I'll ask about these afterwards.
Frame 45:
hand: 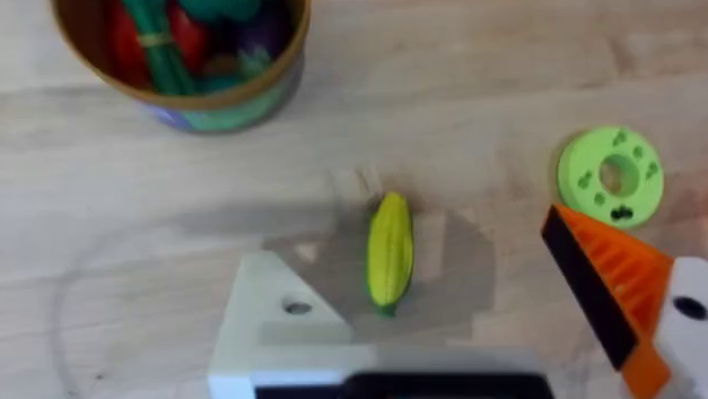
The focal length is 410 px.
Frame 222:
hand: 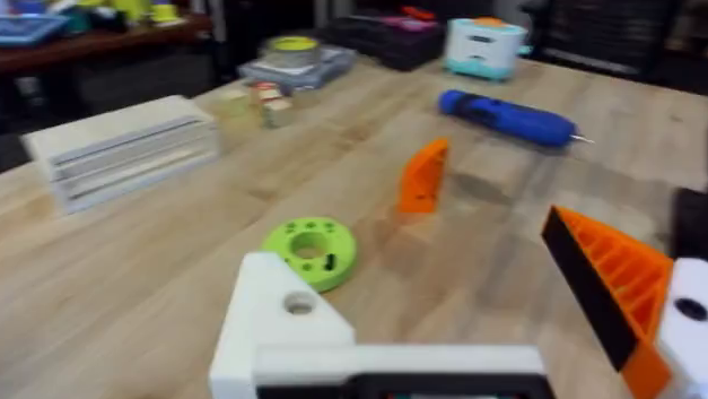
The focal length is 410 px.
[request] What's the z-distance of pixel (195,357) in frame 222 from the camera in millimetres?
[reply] 314
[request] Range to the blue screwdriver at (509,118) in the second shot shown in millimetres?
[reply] 592
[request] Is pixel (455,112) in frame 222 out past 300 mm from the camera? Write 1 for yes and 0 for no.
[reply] 1
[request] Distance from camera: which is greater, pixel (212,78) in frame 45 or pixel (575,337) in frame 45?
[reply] pixel (575,337) in frame 45
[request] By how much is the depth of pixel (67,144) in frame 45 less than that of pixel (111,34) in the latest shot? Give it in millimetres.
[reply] 1029
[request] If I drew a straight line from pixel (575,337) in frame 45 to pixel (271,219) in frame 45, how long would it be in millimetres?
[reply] 263
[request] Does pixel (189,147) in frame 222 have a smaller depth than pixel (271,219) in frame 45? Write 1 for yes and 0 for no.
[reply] 0
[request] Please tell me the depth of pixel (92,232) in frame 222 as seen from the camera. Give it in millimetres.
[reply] 425
